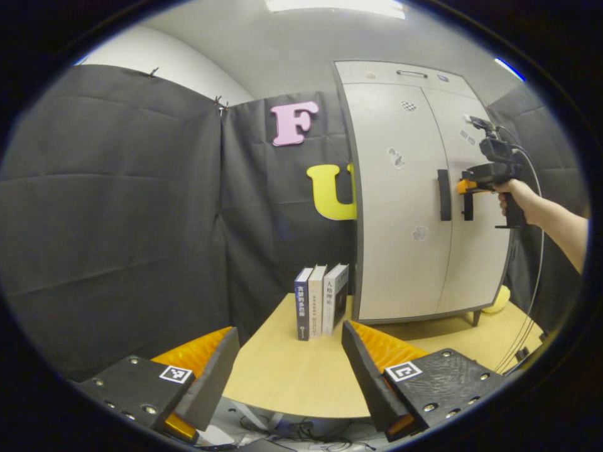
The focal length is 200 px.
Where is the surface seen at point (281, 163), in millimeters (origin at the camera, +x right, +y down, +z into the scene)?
(-103, -384, 1033)

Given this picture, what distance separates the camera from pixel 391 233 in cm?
50.6

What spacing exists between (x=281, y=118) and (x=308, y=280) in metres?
1.001

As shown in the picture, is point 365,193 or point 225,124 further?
point 225,124

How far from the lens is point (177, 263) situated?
0.772 meters

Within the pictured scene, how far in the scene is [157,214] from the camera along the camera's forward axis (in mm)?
692

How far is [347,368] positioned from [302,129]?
49.07 inches

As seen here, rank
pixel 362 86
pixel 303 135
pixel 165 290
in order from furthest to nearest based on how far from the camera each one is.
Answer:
pixel 303 135, pixel 165 290, pixel 362 86

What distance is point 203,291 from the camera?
88.8cm

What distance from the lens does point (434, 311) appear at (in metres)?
0.501

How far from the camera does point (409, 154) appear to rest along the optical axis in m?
0.461

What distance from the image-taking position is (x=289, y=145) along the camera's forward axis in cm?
101.6

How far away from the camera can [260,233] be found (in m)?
1.089

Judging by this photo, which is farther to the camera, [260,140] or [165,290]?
[260,140]

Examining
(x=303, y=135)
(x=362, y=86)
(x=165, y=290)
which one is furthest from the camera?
(x=303, y=135)

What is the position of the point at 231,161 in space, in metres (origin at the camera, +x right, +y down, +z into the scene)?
(-0.408, -0.438, 1.075)

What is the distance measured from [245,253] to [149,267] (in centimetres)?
56.8

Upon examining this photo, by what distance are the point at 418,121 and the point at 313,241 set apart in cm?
80.3

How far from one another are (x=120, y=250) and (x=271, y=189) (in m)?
0.809

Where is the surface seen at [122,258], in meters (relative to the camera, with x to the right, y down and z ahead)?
(-0.667, 0.140, 0.516)

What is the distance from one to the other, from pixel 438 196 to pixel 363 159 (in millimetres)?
243

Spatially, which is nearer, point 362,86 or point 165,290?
point 362,86

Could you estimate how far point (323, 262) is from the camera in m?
1.049
